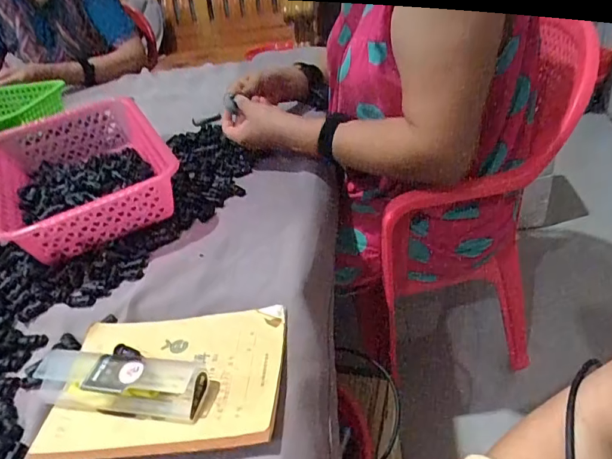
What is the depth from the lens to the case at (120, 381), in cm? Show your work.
Edges: (33, 373), (205, 394)
Actual size across the view ≈ 15.4 cm
Size in pixels = √((205 - 33)² + (394 - 373)²) = 173 px
Focal length ≈ 470 px
Distance = focal length × actual size / size in pixels = 470 × 15.4 / 173 = 41.8 cm
